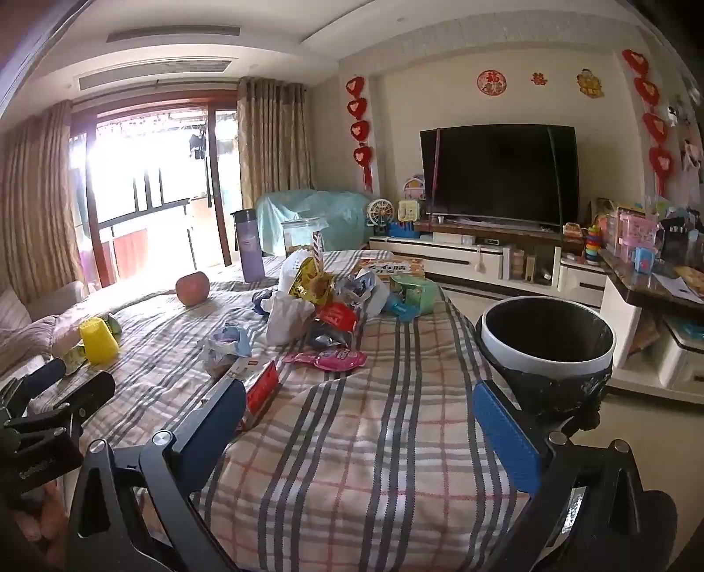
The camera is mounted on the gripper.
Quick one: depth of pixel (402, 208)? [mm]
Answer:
I'd say 2160 mm.
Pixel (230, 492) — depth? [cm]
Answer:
Pixel (230, 492) sits about 16.1 cm away.
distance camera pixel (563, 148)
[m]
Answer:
1.121 m, roughly.
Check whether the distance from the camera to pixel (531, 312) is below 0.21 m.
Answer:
no
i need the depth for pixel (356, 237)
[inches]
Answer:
Depth: 86.8 in.
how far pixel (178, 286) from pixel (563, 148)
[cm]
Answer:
Close to 204.3 cm.
